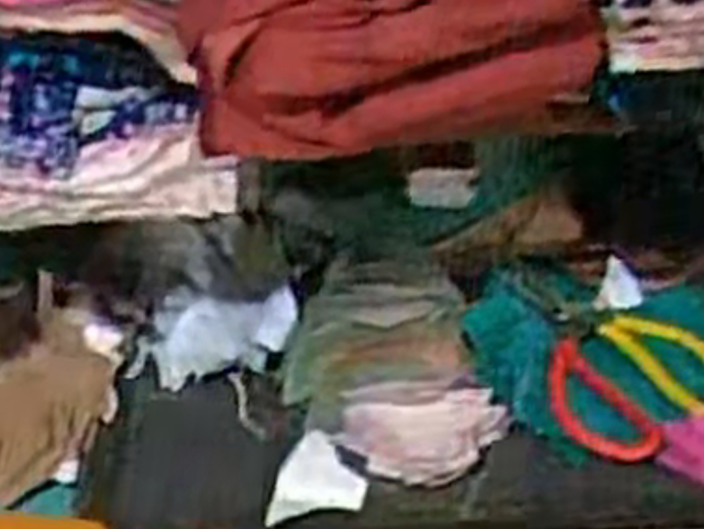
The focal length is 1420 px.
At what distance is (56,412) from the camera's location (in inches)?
39.59

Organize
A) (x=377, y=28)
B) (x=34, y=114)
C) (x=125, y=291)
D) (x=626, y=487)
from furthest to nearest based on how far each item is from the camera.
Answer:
(x=125, y=291)
(x=626, y=487)
(x=34, y=114)
(x=377, y=28)

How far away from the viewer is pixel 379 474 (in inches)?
38.04

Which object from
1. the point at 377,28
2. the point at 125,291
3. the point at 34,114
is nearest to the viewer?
the point at 377,28

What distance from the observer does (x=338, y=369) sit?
39.99 inches

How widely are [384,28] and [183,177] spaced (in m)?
0.174

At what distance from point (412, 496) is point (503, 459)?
0.066 metres

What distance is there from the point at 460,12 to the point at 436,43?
2.1 centimetres

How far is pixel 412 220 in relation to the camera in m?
1.217

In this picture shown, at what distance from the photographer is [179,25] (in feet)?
2.655

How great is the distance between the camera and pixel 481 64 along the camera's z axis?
786mm

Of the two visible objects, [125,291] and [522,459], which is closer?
[522,459]

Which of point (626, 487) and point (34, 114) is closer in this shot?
point (34, 114)

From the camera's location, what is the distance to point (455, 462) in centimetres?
96.7

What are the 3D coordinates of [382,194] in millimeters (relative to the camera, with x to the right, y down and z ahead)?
(26, -59, 1192)

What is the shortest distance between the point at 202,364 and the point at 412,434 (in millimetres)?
179

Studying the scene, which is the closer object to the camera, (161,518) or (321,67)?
(321,67)

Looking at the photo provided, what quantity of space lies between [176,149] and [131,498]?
278 mm

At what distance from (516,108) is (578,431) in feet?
0.836

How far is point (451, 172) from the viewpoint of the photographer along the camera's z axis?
1191 millimetres

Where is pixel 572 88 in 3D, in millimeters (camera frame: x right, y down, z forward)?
(129, -103, 832)

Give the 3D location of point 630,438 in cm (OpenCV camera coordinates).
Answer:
(18.7, 11.7, 97.2)

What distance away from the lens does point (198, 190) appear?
87.1cm
